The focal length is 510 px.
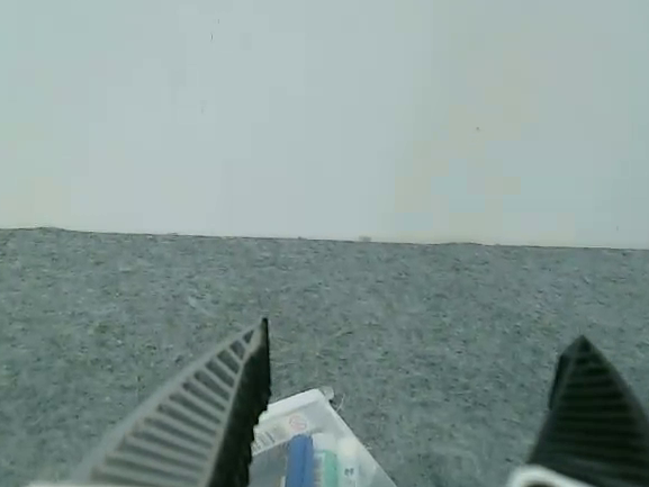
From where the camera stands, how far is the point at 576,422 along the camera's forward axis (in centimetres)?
8.8

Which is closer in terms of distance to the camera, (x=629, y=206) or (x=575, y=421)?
(x=575, y=421)

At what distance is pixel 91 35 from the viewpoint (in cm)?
38.6

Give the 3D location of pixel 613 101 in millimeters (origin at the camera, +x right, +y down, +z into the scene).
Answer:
(260, -128, 462)

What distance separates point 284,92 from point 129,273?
0.19m

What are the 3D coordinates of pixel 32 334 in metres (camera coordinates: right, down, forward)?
(-0.181, 0.056, 0.314)

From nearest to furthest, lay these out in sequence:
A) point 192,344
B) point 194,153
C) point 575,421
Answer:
point 575,421 → point 192,344 → point 194,153

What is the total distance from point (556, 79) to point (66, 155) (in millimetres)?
426

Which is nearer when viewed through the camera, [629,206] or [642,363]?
[642,363]

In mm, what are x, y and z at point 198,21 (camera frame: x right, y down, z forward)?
(-96, -169, 391)

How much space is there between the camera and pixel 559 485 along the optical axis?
0.229 feet

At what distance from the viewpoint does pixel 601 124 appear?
1.553 ft

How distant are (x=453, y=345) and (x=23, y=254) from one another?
315 millimetres

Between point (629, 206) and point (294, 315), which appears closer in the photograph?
point (294, 315)

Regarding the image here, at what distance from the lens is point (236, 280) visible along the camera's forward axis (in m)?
0.38

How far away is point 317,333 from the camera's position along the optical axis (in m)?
0.33

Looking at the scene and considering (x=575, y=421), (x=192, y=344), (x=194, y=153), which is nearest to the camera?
(x=575, y=421)

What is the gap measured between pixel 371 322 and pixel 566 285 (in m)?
0.18

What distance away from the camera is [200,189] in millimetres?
466

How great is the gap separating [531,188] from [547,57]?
12.5cm

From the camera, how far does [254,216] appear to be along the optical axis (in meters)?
0.49

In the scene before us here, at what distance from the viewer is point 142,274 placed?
0.37 metres

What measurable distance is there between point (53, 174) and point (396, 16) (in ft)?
1.04
